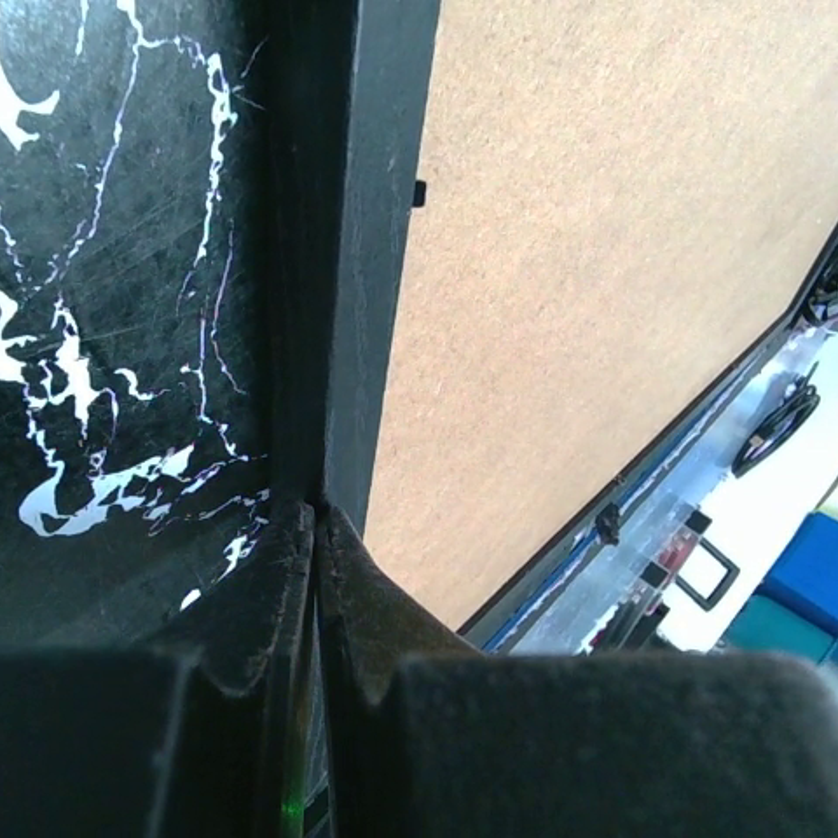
the brown board at (655, 138) fingertip range	13.2 cm.
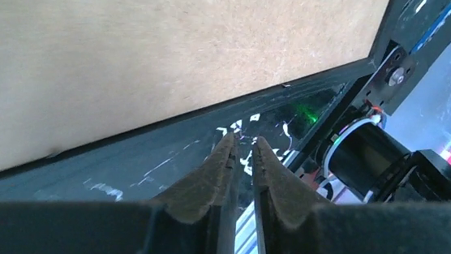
the brown board at (111, 14) fingertip range	7.4 cm.
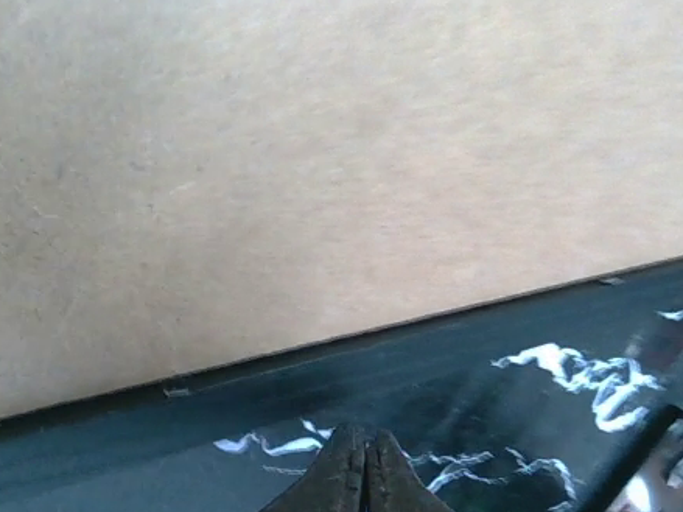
the brown board at (92, 187) fingertip range	7.6 cm.
